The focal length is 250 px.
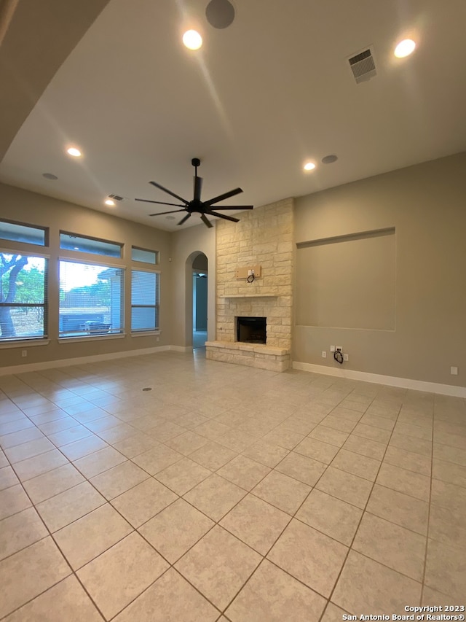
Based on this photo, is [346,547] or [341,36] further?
[341,36]

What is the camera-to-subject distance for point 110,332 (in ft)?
20.9

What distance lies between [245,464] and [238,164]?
13.3 feet

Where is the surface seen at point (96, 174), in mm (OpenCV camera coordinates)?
(-2351, -2344, 4363)

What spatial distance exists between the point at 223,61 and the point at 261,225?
11.3 ft

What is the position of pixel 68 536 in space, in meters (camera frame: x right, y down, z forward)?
(-0.93, 1.27, 1.44)

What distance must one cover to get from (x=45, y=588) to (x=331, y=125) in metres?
4.56

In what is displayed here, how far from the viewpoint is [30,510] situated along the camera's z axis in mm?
1623

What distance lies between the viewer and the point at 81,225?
5.72 meters

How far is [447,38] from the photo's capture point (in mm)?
2133

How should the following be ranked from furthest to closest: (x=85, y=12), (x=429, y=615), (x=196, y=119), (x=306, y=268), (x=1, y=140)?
(x=306, y=268), (x=196, y=119), (x=1, y=140), (x=85, y=12), (x=429, y=615)

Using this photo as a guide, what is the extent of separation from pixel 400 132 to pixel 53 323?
680 cm

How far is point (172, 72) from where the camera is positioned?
2.45m

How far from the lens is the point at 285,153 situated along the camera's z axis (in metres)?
3.72

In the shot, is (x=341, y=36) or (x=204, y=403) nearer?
(x=341, y=36)

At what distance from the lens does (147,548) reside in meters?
1.36

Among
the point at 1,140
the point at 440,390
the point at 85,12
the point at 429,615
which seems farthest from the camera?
the point at 440,390

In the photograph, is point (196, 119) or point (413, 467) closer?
point (413, 467)

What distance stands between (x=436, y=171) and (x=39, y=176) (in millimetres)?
6502

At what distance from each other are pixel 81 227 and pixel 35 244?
101cm

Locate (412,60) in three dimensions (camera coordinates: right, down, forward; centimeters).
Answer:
(165, -230, 233)

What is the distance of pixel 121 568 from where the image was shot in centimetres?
125

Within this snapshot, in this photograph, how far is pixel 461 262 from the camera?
3680 mm
